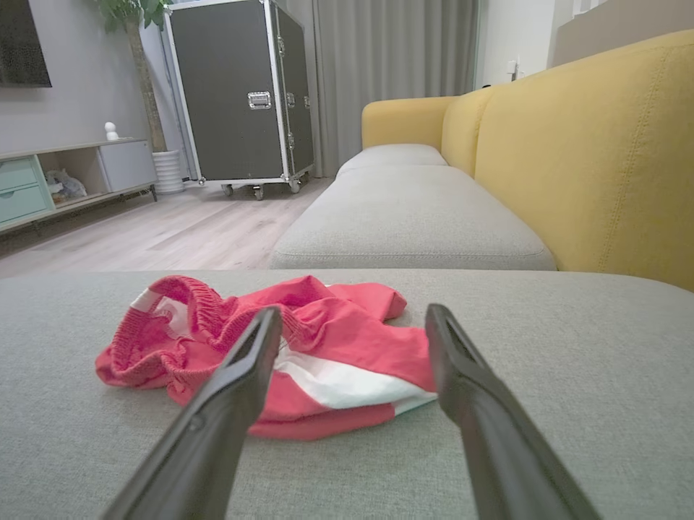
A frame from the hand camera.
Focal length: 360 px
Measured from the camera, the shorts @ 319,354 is 9.2 in away.
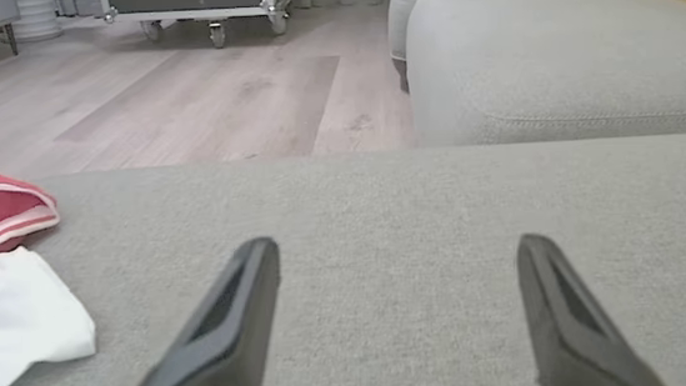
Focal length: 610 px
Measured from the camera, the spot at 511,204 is 14.0 in away.
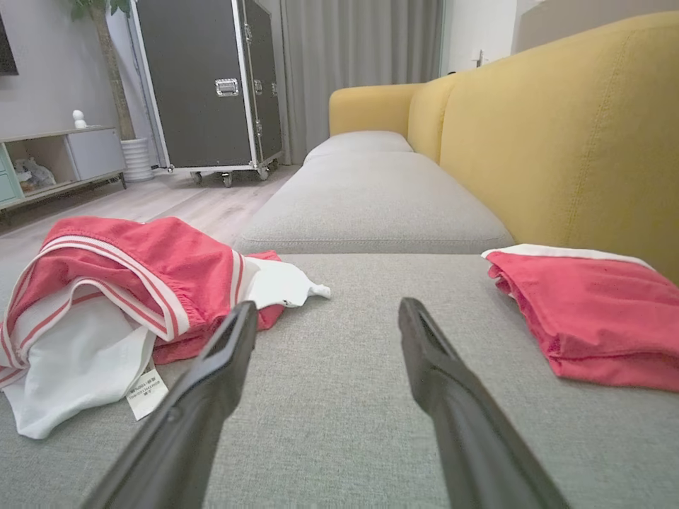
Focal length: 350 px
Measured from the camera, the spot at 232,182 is 114.6 in away.
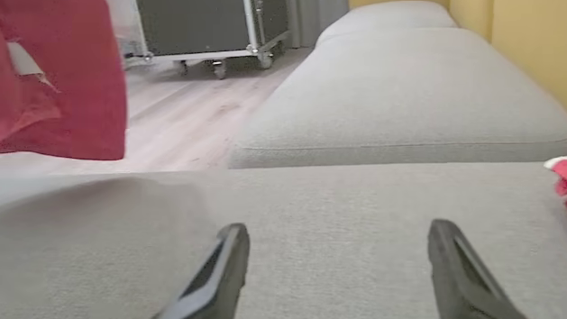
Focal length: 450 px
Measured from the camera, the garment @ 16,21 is 14.7 in away.
